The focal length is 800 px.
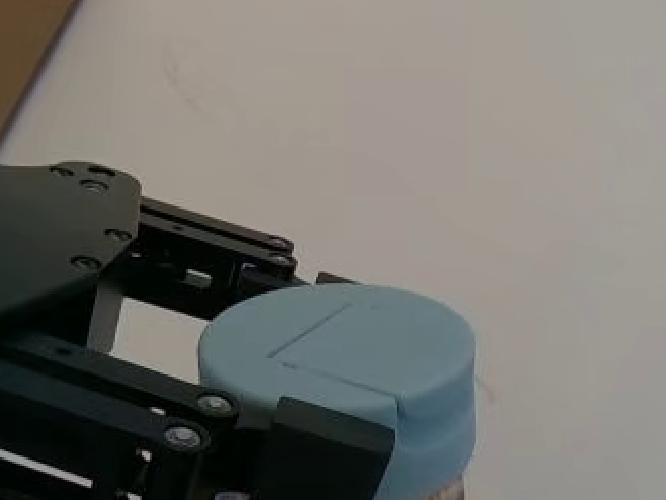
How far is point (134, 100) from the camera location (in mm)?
731

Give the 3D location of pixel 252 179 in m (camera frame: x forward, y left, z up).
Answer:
(0.636, 0.064, 0.055)

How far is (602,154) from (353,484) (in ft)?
1.386

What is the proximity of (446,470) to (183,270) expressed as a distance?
77 mm

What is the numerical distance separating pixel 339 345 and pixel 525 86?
0.435 m

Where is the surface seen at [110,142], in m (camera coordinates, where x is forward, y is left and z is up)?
(0.737, 0.203, 0.098)

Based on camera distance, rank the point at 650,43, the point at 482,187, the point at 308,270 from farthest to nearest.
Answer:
the point at 308,270 → the point at 482,187 → the point at 650,43

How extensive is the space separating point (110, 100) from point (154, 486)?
27.27 inches

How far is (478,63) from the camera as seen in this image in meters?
0.546

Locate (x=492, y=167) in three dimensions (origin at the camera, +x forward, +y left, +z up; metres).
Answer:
(0.525, -0.105, 0.054)

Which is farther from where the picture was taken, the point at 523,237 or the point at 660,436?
the point at 523,237

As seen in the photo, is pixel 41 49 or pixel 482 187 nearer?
pixel 482 187

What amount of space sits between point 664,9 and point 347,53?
228 millimetres

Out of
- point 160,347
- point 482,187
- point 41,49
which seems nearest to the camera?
point 482,187

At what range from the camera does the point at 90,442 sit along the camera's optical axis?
110 mm

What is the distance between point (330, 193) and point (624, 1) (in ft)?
0.764

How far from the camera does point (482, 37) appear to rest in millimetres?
549

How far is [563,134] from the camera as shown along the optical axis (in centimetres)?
50.2

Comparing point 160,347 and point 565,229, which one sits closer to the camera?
point 565,229

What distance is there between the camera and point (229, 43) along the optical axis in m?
0.681

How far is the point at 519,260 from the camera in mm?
501

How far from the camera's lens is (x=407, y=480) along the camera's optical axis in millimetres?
126

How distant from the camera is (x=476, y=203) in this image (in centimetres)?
52.5
